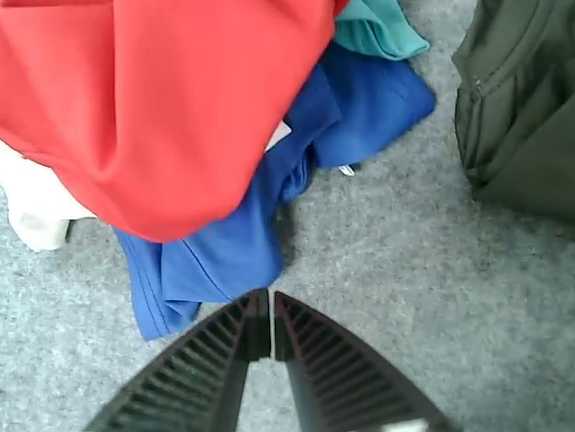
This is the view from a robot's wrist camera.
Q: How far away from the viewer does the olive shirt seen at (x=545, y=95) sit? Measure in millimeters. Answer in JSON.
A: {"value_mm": 222}
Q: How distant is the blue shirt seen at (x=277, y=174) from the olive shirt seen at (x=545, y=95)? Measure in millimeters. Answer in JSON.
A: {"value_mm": 141}
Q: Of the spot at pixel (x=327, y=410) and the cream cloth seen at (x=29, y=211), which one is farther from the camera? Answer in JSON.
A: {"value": "cream cloth seen at (x=29, y=211)"}
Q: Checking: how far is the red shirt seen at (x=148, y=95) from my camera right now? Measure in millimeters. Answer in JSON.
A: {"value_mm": 149}
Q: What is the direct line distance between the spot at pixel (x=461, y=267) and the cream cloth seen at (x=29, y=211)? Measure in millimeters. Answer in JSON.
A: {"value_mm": 259}
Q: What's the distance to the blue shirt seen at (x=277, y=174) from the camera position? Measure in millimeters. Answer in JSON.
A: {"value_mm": 249}
